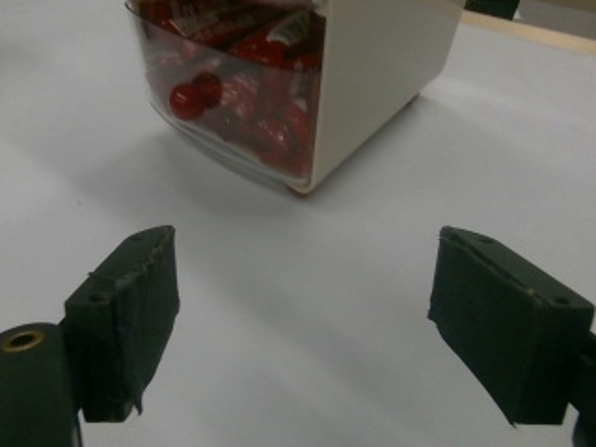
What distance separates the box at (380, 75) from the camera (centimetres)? 20.1
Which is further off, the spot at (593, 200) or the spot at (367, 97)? spot at (593, 200)
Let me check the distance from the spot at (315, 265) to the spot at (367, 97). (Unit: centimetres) 8.6
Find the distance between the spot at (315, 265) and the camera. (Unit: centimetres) 19.5
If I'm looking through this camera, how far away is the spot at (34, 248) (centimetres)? 19.3
